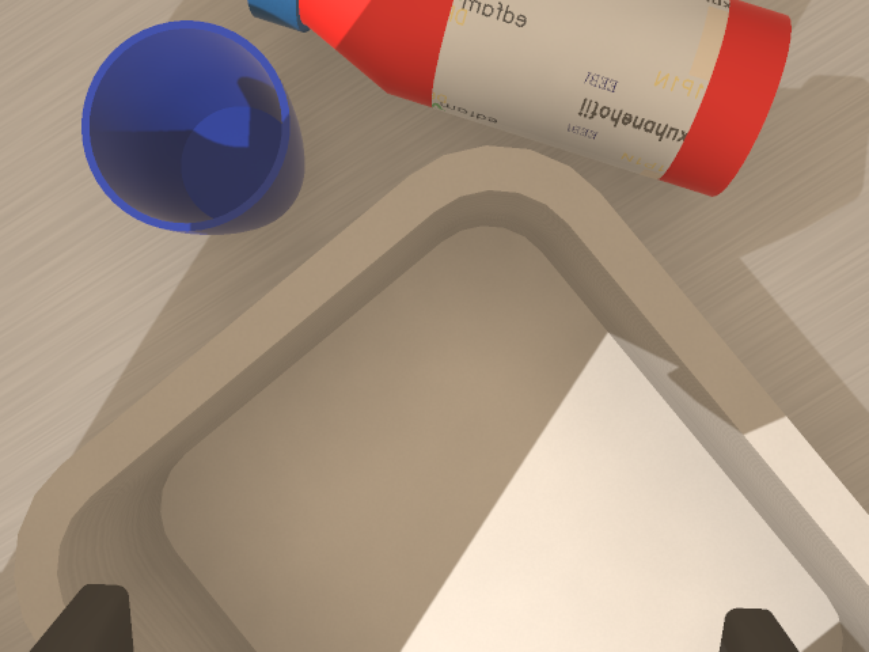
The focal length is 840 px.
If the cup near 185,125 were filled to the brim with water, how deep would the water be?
roughly 5 cm
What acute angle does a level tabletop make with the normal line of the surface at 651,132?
roughly 42 deg
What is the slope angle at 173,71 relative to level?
roughly 84 deg
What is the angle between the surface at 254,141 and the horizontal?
roughly 0 deg
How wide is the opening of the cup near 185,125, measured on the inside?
roughly 4 cm
